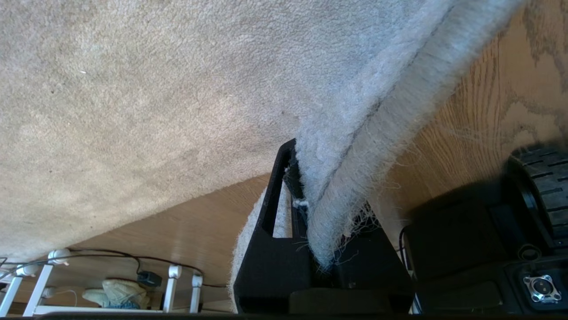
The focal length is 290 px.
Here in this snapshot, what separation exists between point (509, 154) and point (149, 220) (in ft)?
2.507

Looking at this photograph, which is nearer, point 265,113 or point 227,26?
point 227,26

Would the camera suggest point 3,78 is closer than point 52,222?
Yes

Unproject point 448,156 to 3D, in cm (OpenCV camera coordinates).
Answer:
(29.2, -1.3, 50.3)

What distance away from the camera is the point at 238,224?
721 millimetres

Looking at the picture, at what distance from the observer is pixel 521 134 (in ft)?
1.509

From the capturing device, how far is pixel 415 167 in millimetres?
524

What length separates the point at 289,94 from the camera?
35.0 cm

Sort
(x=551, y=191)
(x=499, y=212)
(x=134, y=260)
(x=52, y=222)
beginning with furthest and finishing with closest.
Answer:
(x=134, y=260) → (x=52, y=222) → (x=499, y=212) → (x=551, y=191)

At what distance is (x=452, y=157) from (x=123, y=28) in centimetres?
52.5

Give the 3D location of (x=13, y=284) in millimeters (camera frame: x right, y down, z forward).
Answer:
(-889, 397, 935)

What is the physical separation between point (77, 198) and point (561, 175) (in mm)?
819

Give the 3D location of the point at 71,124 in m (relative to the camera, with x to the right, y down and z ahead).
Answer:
(-0.288, -0.053, 0.384)

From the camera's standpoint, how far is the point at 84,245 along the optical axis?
81.8 cm

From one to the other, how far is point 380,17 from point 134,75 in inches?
10.51

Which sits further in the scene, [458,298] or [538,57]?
[458,298]

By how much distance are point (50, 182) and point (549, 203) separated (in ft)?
2.632

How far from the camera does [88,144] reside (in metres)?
0.423

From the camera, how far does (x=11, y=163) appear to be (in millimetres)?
462

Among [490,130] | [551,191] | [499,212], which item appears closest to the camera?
[551,191]

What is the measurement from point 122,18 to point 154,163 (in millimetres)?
251

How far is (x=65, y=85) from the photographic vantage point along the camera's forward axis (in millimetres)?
329

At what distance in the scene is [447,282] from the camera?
1.536 feet
